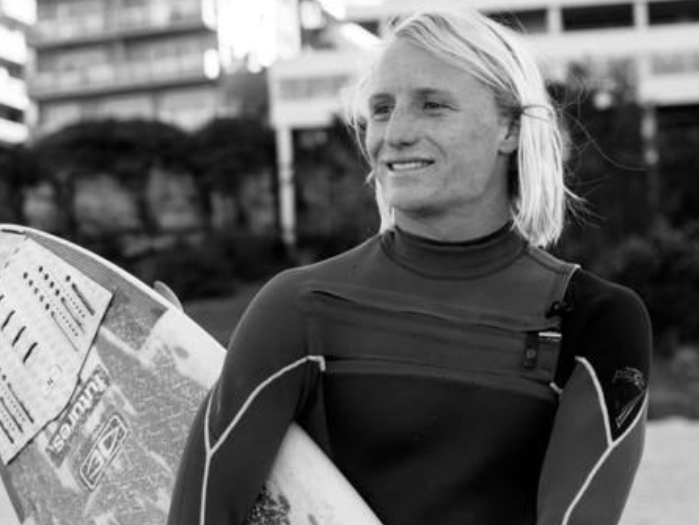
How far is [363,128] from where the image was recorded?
2311mm

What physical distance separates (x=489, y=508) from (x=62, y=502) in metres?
0.97

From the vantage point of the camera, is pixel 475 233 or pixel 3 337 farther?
pixel 3 337

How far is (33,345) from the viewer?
2779 millimetres

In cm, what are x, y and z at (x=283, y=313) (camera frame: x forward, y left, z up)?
(193, 9, -7)

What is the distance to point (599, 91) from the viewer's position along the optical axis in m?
38.3

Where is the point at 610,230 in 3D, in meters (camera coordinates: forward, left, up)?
(34.40, -6.57, 0.81)

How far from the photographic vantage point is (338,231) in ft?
131

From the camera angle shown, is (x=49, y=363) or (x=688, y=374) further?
(x=688, y=374)

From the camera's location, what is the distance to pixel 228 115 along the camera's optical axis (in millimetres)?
45278

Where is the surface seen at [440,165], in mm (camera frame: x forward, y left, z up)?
(1959, -130, 138)

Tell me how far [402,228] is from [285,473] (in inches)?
15.7

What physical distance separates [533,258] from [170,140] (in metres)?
42.1

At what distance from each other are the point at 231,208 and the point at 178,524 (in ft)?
137

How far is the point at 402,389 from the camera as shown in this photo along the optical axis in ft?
6.23

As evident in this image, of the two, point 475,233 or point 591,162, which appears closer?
point 475,233

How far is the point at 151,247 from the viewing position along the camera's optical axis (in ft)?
140

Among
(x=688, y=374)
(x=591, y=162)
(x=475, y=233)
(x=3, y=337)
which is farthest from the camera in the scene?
(x=591, y=162)

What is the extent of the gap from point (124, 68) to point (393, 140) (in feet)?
160

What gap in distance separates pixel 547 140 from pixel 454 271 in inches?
9.7

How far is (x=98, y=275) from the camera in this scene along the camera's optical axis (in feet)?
8.95

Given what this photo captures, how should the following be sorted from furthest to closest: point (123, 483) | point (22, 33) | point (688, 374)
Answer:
point (22, 33) → point (688, 374) → point (123, 483)

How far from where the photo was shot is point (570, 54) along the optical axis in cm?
4181
